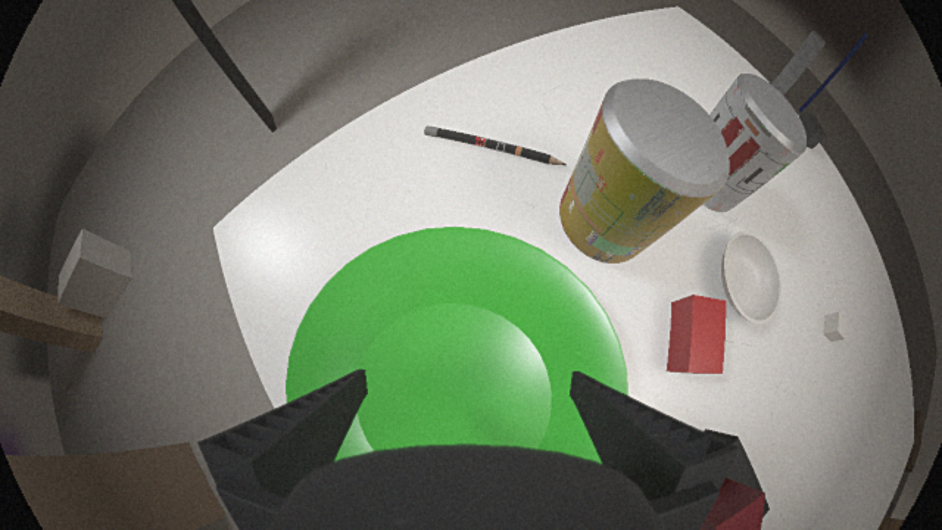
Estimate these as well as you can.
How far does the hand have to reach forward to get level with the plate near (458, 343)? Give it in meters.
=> 0.058 m.
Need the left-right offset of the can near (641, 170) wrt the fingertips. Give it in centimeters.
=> Right by 7.2 cm.
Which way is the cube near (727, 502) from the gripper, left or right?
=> Right.
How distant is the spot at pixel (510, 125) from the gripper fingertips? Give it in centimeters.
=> 21.1 cm.
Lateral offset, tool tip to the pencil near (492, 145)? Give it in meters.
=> Right by 0.018 m.
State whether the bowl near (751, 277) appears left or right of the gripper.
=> Right.
